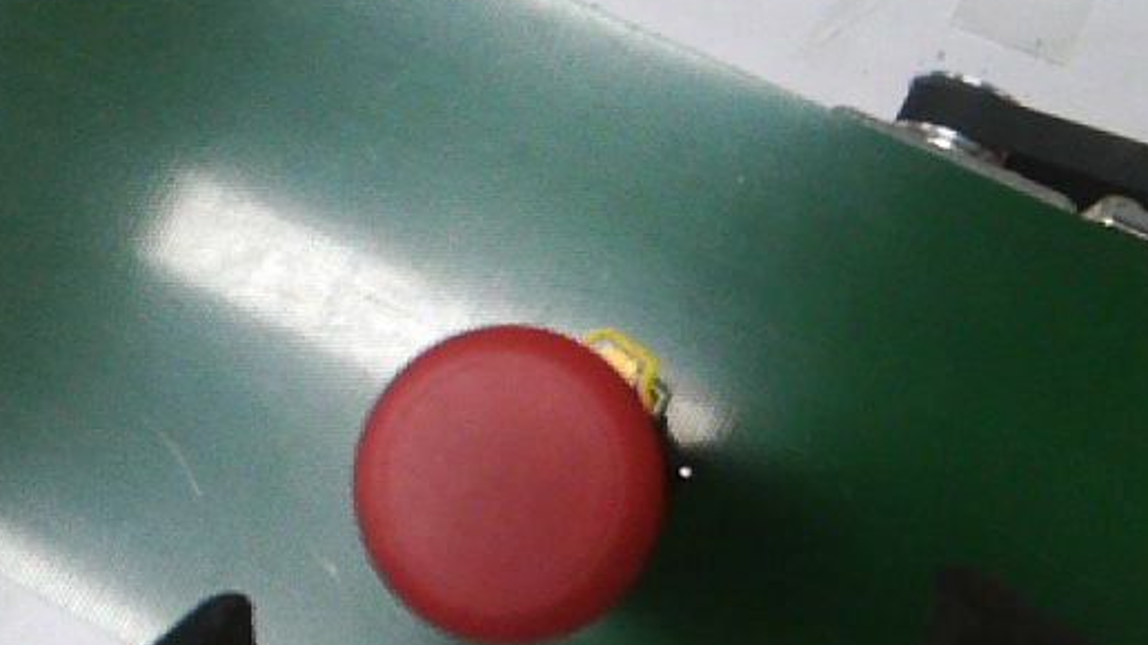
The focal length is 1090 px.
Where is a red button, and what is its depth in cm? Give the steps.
Pixel: (508, 472)
Endpoints: (509, 328), (509, 641)
Apparent size = 641 - 328 = 313 px
Physical size ≈ 3.4 cm
Depth = focal length · physical size / apparent size = 1090 · 3.4 / 313 = 11.8 cm
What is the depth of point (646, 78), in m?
0.211
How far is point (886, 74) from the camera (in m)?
0.278
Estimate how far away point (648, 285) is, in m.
0.206
